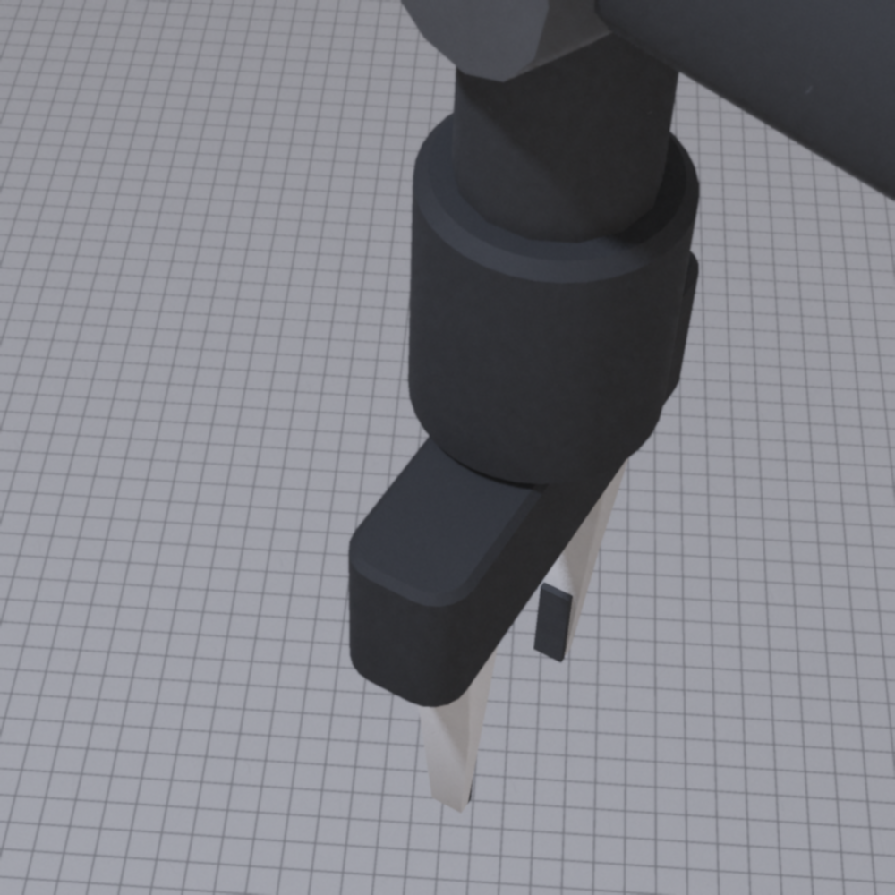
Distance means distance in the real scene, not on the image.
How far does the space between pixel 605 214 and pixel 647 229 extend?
0.036 ft

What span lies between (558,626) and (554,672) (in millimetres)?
1181

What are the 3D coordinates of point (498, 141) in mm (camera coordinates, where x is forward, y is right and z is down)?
(377, 10, -58)

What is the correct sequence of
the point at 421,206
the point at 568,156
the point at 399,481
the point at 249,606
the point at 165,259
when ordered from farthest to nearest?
the point at 165,259 > the point at 249,606 > the point at 399,481 > the point at 421,206 > the point at 568,156

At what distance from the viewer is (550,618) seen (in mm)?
565

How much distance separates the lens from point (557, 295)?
1.281ft

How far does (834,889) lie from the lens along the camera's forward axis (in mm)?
1599

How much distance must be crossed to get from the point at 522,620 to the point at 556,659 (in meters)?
1.200

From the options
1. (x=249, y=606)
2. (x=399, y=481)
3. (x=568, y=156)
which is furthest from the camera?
(x=249, y=606)

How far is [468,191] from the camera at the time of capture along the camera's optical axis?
395 millimetres

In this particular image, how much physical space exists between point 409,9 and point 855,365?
1684mm

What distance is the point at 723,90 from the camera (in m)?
0.315

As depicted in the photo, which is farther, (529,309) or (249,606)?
(249,606)

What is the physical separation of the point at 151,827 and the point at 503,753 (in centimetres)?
29.7

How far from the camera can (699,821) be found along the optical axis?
1.638m

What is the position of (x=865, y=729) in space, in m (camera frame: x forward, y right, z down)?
(1.702, 0.356, 0.240)

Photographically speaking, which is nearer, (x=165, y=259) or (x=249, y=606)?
(x=249, y=606)

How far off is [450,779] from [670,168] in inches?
7.75

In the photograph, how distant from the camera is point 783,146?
2.222 meters

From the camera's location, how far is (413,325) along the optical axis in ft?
1.410

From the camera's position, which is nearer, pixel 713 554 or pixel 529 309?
pixel 529 309

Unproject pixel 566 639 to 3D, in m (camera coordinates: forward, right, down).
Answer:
(0.570, 0.034, 0.055)

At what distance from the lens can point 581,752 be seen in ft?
5.516
